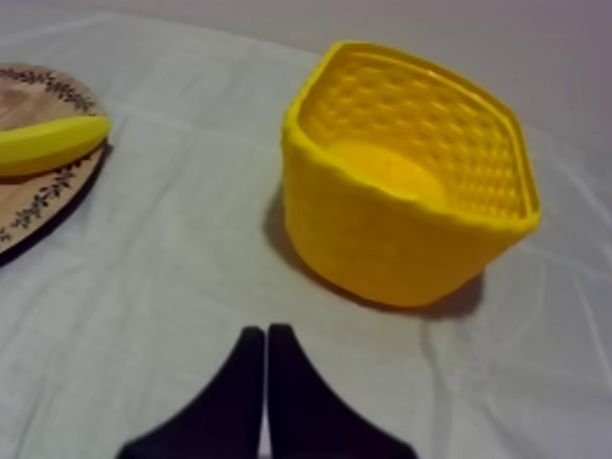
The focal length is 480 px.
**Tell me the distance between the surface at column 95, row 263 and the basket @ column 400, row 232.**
Around 7.8 in, point to point.

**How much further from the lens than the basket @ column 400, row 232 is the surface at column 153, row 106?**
It's 6.7 in farther away.

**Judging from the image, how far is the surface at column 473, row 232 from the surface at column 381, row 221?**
Close to 2.1 in.

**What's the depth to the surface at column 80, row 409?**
Approximately 9.0 in.

